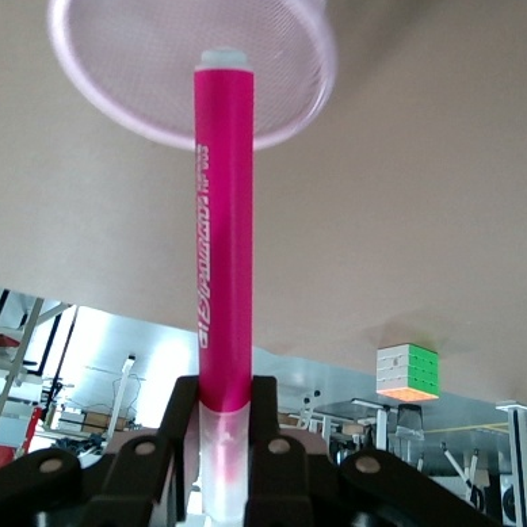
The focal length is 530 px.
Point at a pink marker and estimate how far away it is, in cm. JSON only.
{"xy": [224, 79], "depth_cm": 12.4}
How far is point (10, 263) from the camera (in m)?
0.658
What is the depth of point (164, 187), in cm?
43.5
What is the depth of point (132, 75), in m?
0.189
